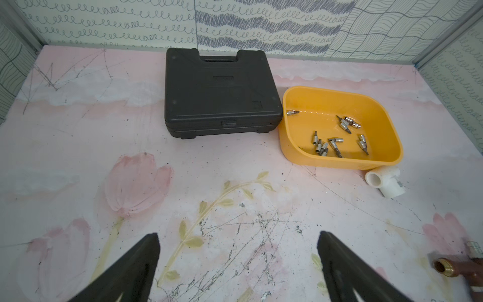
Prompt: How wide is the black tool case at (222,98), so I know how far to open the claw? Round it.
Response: 22 centimetres.

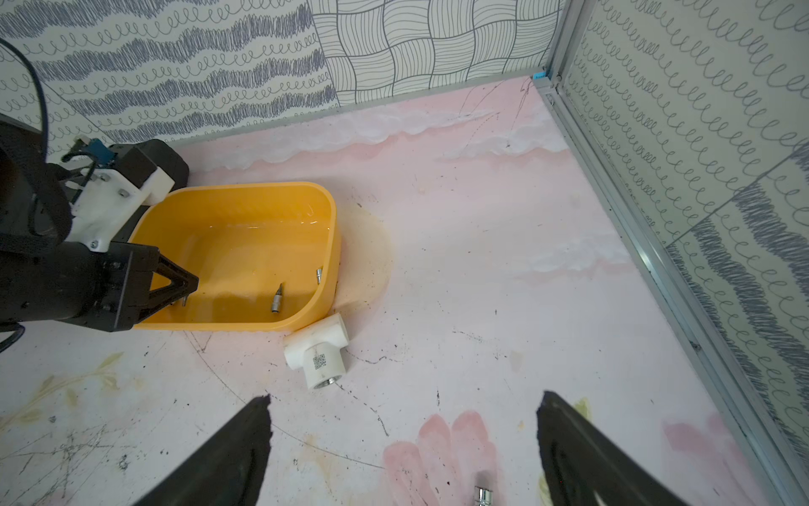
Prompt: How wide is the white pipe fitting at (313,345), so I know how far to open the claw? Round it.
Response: 6 centimetres.

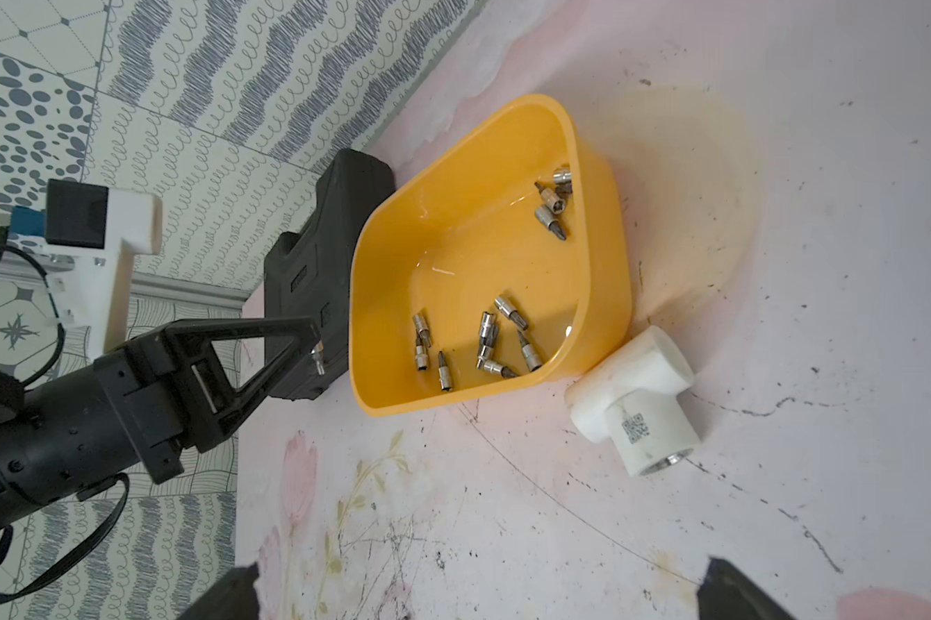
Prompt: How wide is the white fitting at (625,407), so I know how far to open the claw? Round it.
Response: 6 centimetres.

